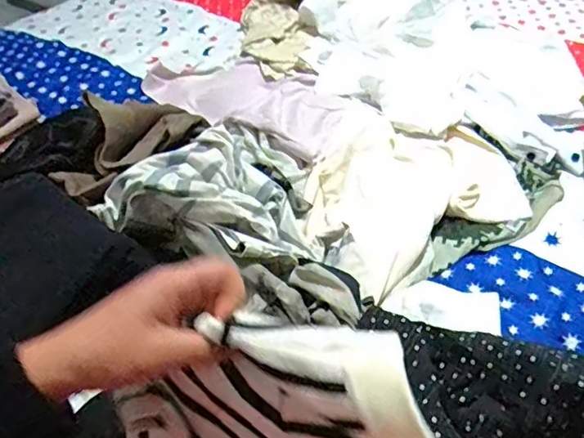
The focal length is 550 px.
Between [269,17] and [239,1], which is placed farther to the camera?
[239,1]

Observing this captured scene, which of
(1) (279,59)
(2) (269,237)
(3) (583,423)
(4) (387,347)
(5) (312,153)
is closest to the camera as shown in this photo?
(4) (387,347)

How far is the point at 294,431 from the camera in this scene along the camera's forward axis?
33.6 centimetres

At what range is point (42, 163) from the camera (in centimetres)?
82.5

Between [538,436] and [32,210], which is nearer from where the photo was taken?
[538,436]

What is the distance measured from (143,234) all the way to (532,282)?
0.478 meters

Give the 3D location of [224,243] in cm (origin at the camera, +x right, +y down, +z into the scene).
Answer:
(-7.4, 2.6, 60.6)

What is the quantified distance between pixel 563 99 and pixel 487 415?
23.45 inches

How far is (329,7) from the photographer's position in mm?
1094

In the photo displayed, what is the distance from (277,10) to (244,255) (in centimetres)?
76.2

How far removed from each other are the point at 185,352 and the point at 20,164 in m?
0.621

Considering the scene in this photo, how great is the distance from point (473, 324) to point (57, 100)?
2.780 feet

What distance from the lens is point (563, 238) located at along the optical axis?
685 mm

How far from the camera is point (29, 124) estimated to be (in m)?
0.856

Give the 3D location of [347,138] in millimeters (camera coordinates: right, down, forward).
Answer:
(79, -116, 794)

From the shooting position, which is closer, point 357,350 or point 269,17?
point 357,350

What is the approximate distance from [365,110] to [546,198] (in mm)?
300

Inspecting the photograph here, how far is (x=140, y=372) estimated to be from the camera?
31.8cm

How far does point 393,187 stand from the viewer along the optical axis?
724mm

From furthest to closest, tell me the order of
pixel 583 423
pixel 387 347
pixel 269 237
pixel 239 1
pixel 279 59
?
pixel 239 1
pixel 279 59
pixel 269 237
pixel 583 423
pixel 387 347

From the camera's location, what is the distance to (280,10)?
1168mm

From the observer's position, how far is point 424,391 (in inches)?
18.07

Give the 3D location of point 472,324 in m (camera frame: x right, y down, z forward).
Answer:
(0.194, 0.113, 0.593)
